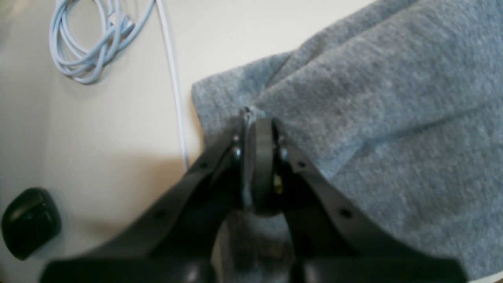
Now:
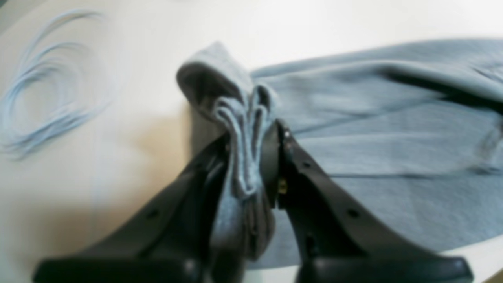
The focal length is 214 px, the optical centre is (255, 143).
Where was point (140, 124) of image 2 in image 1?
[196, 22]
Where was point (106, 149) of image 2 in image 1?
[162, 65]
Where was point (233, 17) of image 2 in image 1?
out of view
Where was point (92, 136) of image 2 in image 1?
[144, 52]
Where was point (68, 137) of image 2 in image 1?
[121, 58]
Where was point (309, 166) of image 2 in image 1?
on the gripper
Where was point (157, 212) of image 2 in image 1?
on the gripper
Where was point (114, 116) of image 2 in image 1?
[163, 19]
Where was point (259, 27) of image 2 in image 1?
out of view
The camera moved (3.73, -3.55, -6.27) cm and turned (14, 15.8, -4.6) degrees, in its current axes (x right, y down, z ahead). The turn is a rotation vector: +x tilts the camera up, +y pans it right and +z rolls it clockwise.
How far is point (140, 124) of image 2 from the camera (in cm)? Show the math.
Match in image 1: (196, 22)
Lens distortion: small
Without the rotation = (196, 22) rotated by (-14, -15.8, 4.6) degrees = (144, 68)
Parallax in y = 68 − 124 = -56 px
Pixels from centre = 68 − 143 = -75 px
Depth = (focal length × move down − pixels from centre × move ahead) / parallax = (214 × (-3.55) − (-75) × (-6.27)) / (-56) = (-759.7 − 470.25) / (-56) = -1229.95 / (-56) = 22.0 cm
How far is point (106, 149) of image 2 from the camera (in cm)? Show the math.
Match in image 1: (162, 65)
Lens distortion: small
Without the rotation = (162, 65) rotated by (-14, -15.8, 4.6) degrees = (95, 102)
Parallax in y = 102 − 149 = -47 px
Pixels from centre = 102 − 143 = -41 px
Depth = (focal length × move down − pixels from centre × move ahead) / parallax = (214 × (-3.55) − (-41) × (-6.27)) / (-47) = (-759.7 − 257.07) / (-47) = -1016.77 / (-47) = 21.6 cm
